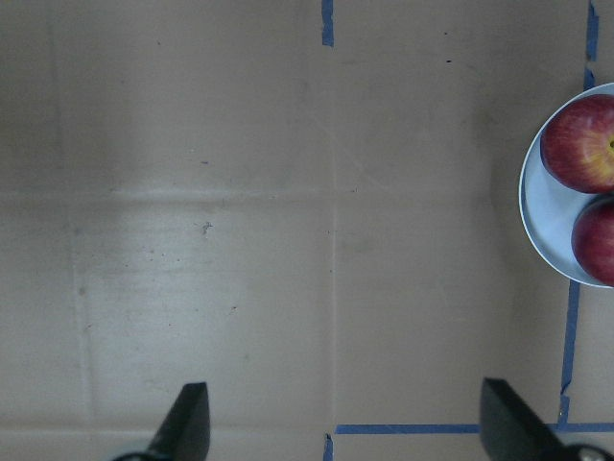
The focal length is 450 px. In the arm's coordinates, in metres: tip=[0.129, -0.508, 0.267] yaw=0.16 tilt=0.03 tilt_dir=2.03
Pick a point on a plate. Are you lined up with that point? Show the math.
Plate: pixel (551, 206)
Going straight down, the gripper lands at: (326, 270)
Offset right in the image: about 0.207 m
Offset up in the image: about 0.056 m
Image right, in the arm's axes = (cos(yaw), sin(yaw)) = (cos(0.16), sin(0.16)) = (0.987, 0.159)
Image up, in the arm's axes = (-sin(yaw), cos(yaw)) = (-0.159, 0.987)
Move = offset right * image right + offset up * image up = 0.207 * (0.987, 0.159) + 0.056 * (-0.159, 0.987) = (0.195, 0.088) m
Goal = tip + move = (0.129, -0.508) + (0.195, 0.088) = (0.324, -0.420) m
Length of the move = sqrt(0.195^2 + 0.088^2) = 0.214 m
Lined up (within 0.02 m)? 0.214 >= 0.02, so no
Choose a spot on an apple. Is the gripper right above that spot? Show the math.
Apple: pixel (577, 141)
Going straight down, the gripper lands at: (326, 270)
Offset right in the image: about 0.194 m
Offset up in the image: about 0.108 m
Image right, in the arm's axes = (cos(yaw), sin(yaw)) = (cos(0.16), sin(0.16)) = (0.987, 0.159)
Image up, in the arm's axes = (-sin(yaw), cos(yaw)) = (-0.159, 0.987)
Move = offset right * image right + offset up * image up = 0.194 * (0.987, 0.159) + 0.108 * (-0.159, 0.987) = (0.174, 0.137) m
Goal = tip + move = (0.129, -0.508) + (0.174, 0.137) = (0.303, -0.371) m
Length of the move = sqrt(0.174^2 + 0.137^2) = 0.221 m
Lined up (within 0.02 m)? 0.221 >= 0.02, so no
